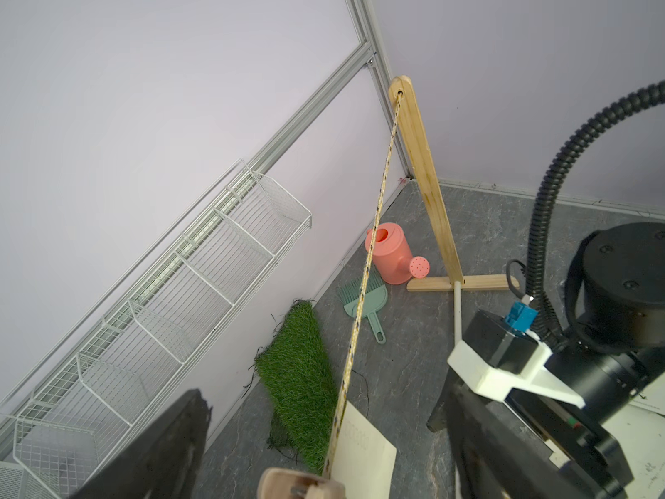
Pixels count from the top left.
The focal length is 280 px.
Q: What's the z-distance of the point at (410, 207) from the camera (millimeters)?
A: about 863mm
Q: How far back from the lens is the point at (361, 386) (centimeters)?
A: about 61cm
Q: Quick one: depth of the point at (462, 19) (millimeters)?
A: about 542mm
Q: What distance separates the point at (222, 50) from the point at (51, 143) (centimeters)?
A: about 31cm
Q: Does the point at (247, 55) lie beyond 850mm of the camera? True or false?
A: false
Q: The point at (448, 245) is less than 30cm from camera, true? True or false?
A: false
